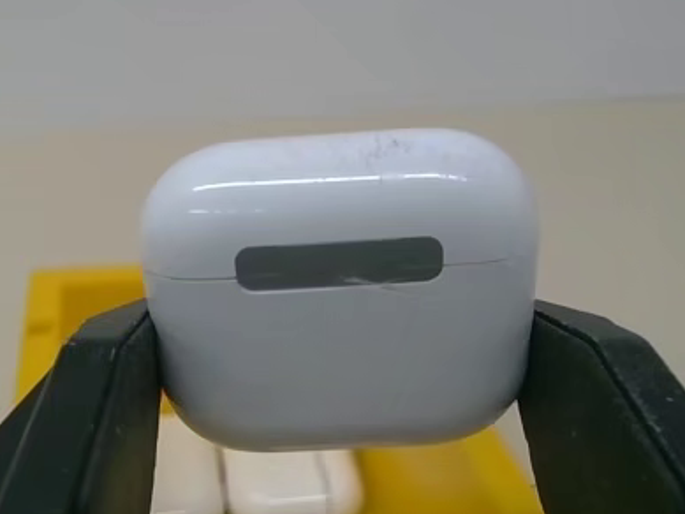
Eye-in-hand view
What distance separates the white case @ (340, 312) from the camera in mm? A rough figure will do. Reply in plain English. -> About 84 mm from the camera.
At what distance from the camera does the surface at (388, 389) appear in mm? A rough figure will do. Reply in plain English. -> Roughly 88 mm from the viewpoint.
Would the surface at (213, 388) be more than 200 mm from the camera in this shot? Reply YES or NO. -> NO
